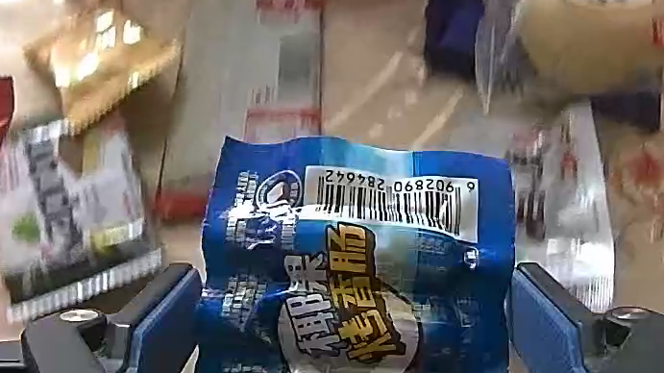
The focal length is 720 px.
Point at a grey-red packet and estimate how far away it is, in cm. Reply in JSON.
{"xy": [256, 62], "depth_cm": 27.3}
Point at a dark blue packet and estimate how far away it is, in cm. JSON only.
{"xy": [448, 24], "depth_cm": 28.2}
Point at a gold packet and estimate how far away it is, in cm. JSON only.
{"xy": [102, 58], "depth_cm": 26.4}
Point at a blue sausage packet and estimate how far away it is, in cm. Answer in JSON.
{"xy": [352, 312], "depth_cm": 12.5}
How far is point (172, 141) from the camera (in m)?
0.255
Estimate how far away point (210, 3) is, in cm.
29.5
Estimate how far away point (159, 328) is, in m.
0.106
